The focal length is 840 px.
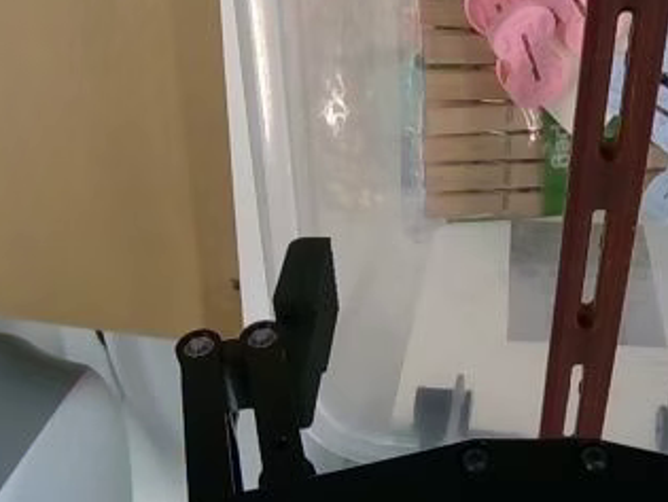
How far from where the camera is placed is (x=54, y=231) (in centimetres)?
52.3

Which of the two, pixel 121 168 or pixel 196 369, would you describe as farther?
pixel 121 168

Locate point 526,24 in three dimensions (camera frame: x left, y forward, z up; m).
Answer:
(-0.070, 0.292, 0.083)

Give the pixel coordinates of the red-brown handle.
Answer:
[633,49]

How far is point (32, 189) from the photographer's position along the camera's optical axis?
1.663 ft

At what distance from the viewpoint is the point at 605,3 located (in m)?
0.173

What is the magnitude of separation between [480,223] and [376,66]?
0.086 meters

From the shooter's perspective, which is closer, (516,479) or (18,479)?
(516,479)

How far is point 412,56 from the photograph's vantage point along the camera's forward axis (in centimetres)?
36.3

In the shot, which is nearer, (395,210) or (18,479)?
(395,210)

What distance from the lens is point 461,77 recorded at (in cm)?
33.5

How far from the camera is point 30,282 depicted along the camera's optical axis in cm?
55.3

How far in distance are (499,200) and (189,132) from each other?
0.182 meters

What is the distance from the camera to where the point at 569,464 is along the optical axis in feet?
0.398

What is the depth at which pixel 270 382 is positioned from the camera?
15.3 cm

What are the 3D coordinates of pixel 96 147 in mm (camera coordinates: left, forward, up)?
(129, 478, 58)

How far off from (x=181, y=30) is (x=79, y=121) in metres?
0.087

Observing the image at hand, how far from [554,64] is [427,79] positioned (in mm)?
55
